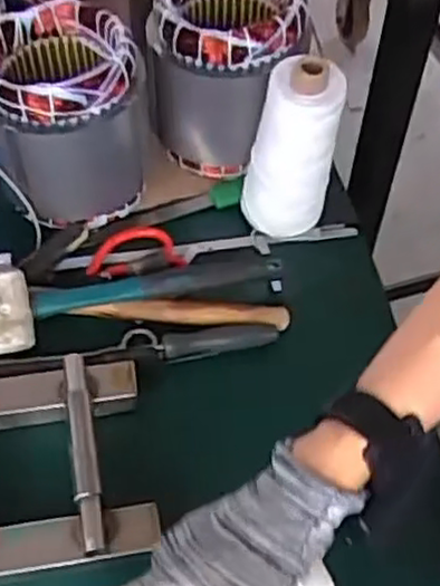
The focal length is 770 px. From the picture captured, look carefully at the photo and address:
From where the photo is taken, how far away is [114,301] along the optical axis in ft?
2.287

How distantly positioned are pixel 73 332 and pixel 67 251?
99 millimetres

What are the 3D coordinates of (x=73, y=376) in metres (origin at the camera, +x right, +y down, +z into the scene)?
(-0.122, 0.070, 0.631)

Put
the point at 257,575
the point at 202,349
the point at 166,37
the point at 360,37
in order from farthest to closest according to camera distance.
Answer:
the point at 360,37, the point at 166,37, the point at 202,349, the point at 257,575

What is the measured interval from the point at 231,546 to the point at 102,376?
30.8cm

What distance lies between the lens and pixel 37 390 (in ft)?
2.079

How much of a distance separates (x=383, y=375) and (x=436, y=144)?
157.4 centimetres

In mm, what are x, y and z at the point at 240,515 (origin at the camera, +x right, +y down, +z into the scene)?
(11, 112, 380)

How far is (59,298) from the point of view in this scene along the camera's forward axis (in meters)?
0.689

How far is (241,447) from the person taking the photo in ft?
2.260

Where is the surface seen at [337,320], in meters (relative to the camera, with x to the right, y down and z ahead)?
(0.107, 0.028, 0.718)

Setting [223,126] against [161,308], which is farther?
[223,126]

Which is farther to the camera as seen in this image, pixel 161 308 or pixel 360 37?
pixel 360 37

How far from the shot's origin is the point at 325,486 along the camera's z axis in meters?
0.369

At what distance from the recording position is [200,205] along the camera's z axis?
0.813 metres

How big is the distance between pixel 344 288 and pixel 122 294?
210 millimetres

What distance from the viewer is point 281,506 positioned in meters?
0.376

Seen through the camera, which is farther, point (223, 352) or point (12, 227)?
point (12, 227)

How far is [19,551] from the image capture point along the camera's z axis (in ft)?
1.783

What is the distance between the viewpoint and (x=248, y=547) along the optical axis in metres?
0.365

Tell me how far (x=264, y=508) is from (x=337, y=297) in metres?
0.378

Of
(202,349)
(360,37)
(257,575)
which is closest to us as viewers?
(257,575)

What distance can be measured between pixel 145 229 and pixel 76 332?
0.471 ft
